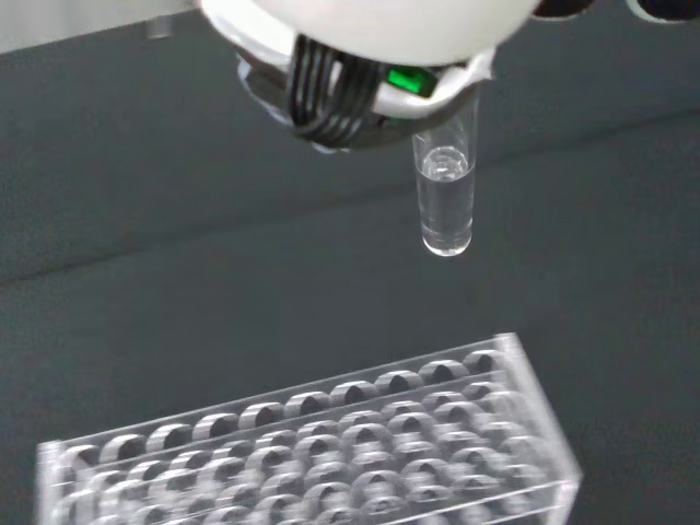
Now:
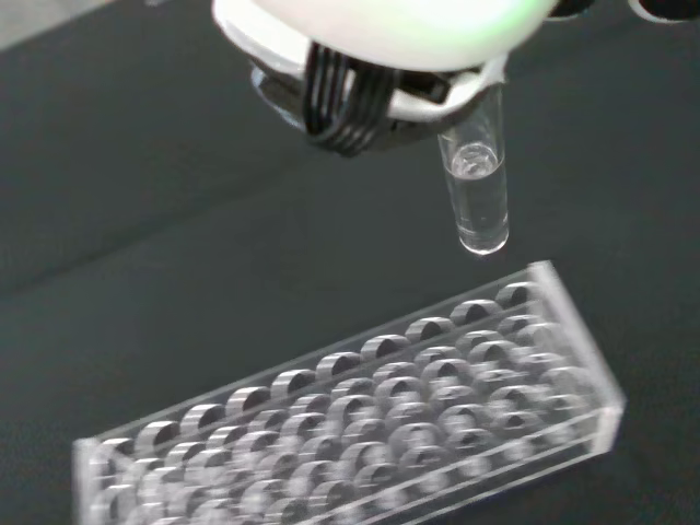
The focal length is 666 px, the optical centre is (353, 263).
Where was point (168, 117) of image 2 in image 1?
[181, 146]
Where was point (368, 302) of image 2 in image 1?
[346, 348]
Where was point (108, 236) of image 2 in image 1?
[105, 251]
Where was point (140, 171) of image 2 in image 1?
[146, 192]
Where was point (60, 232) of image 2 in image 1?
[59, 240]
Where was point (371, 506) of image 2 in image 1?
out of view
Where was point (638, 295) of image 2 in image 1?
[601, 378]
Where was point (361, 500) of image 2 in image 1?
out of view
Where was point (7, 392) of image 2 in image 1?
out of view
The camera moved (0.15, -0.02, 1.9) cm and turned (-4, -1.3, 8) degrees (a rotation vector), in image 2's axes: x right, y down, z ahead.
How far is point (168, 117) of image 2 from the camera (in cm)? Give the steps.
In image 1: (181, 146)
Lens distortion: small
Corrected for the turn = (181, 146) rotated by (4, 1.3, -8) degrees = (177, 123)
Disparity in x = 177 - 168 = 9 px, too small to triangulate
Depth by eye: about 57.8 cm
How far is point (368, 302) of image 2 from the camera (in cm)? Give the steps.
In image 1: (346, 348)
Lens distortion: small
Corrected for the turn = (346, 348) rotated by (4, 1.3, -8) degrees = (370, 300)
Disparity in x = 370 - 368 = 2 px, too small to triangulate
Depth by eye: about 43.6 cm
